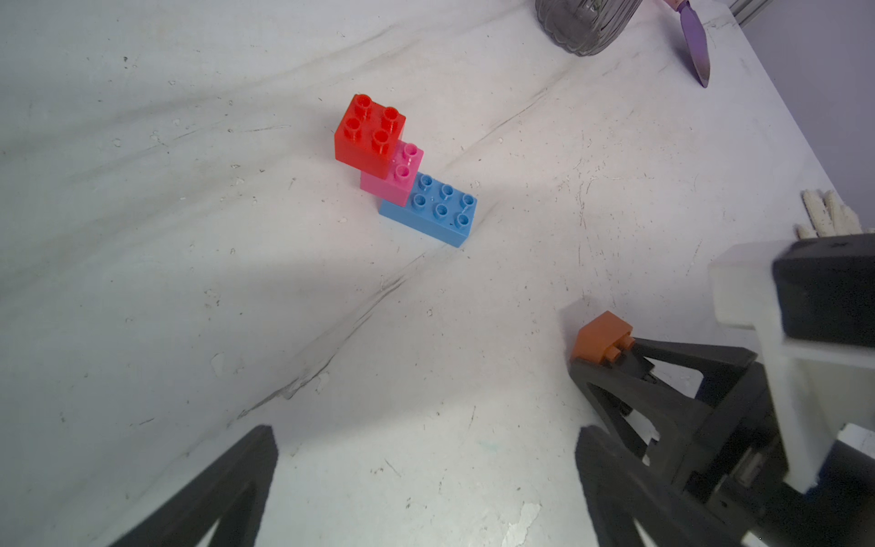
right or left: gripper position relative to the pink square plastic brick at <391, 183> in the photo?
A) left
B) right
B
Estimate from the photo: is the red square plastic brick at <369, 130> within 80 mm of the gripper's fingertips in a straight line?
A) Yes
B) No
B
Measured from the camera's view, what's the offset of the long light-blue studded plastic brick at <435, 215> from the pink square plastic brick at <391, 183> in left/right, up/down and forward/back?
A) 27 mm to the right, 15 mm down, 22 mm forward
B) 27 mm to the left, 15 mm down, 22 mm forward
A
